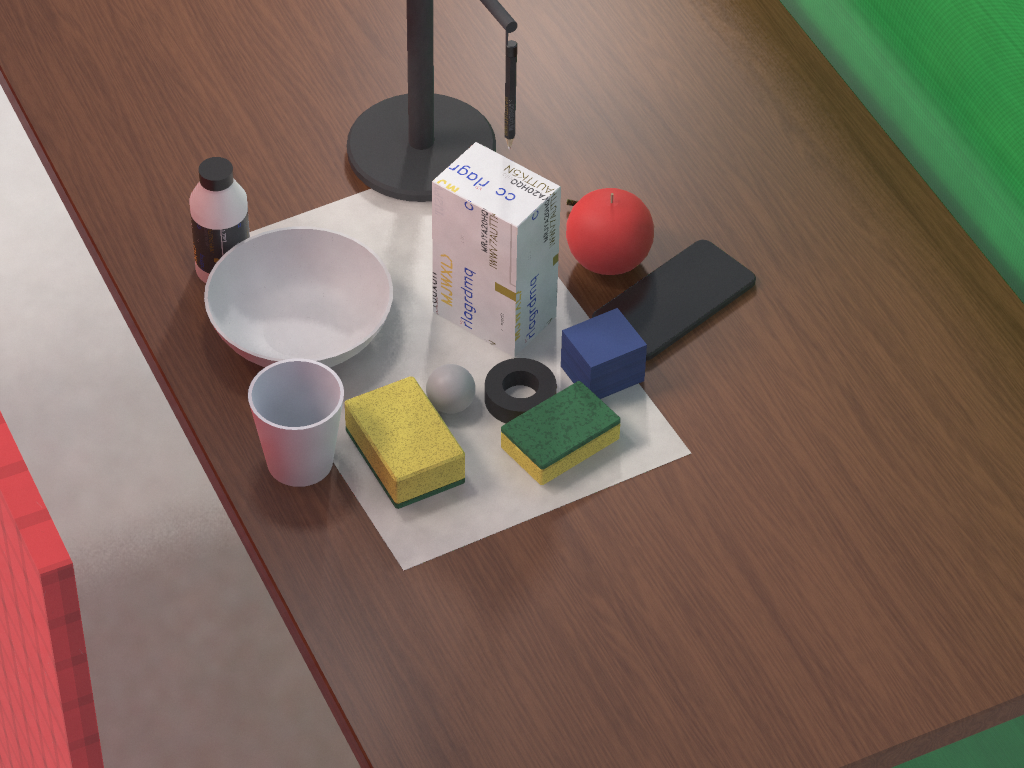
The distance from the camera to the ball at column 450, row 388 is 2.55 meters.
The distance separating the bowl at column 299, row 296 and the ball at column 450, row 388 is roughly 0.20 meters.
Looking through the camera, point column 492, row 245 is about 2.54 meters away.
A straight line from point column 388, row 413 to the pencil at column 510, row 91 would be 0.29 meters long.
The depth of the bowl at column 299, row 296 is 2.66 meters.
